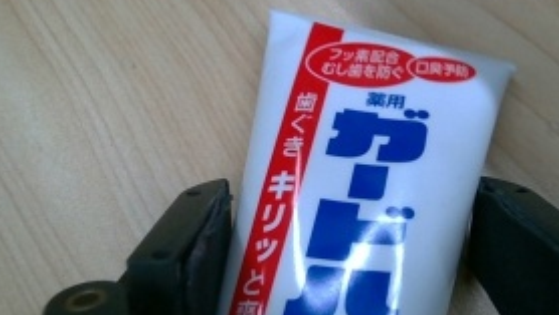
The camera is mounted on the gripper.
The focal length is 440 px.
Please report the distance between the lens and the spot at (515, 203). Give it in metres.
0.077
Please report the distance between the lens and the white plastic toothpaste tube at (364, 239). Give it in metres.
0.076
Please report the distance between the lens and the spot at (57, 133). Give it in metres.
0.119
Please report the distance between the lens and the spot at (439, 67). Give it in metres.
0.085
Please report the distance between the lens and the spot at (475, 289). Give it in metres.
0.099
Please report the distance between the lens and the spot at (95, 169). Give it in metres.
0.116
